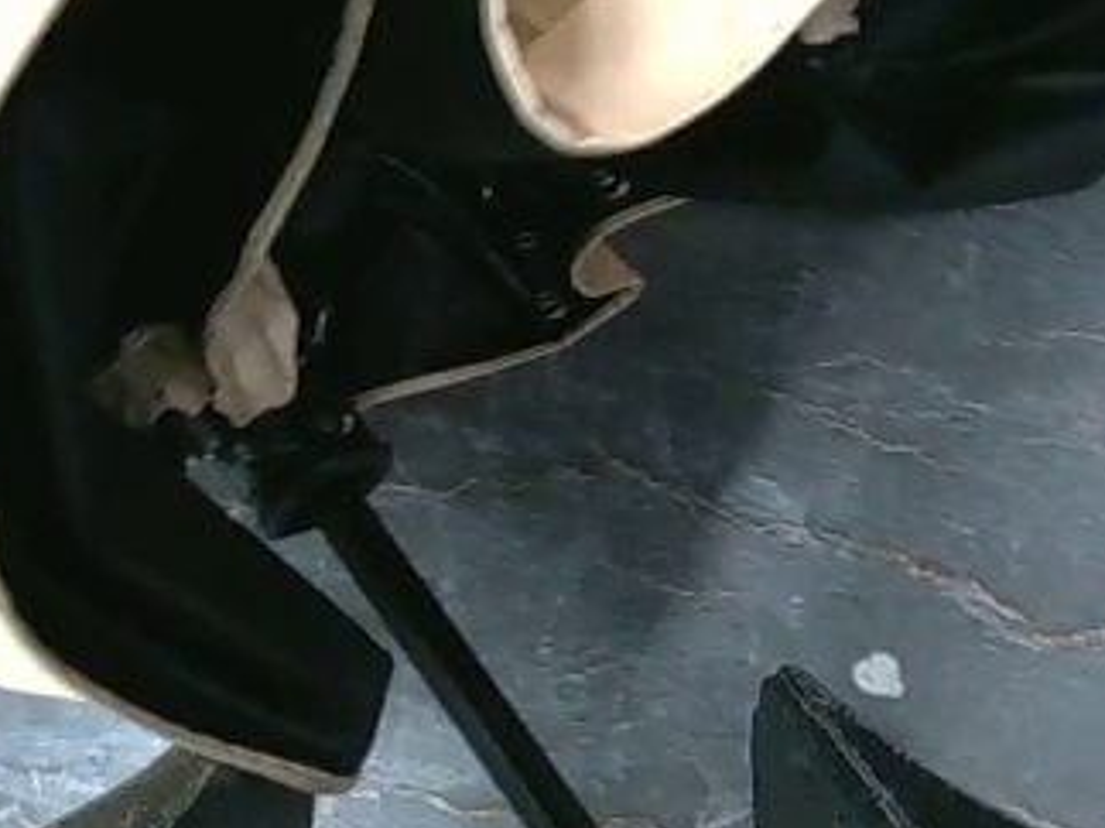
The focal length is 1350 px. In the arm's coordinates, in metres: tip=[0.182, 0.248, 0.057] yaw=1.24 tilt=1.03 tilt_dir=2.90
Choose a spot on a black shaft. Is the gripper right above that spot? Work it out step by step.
Black shaft: pixel (484, 716)
Where the gripper would land: (578, 707)
Offset right in the picture ≈ -0.014 m
Offset up in the picture ≈ -0.002 m
Picture right, in the arm's axes = (cos(yaw), sin(yaw)) = (cos(1.24), sin(1.24)) = (0.325, 0.946)
Picture up, in the arm's axes = (-sin(yaw), cos(yaw)) = (-0.946, 0.325)
Move = offset right × picture right + offset up × picture up = -0.014 × (0.325, 0.946) + (-0.002) × (-0.946, 0.325) = (-0.003, -0.014) m
Target = tip + move = (0.182, 0.248) + (-0.003, -0.014) = (0.179, 0.234) m
Length of the move = √((-0.003)² + (-0.014)²) = 0.014 m
Lined up (within 0.02 m)? 0.014 < 0.02, so yes
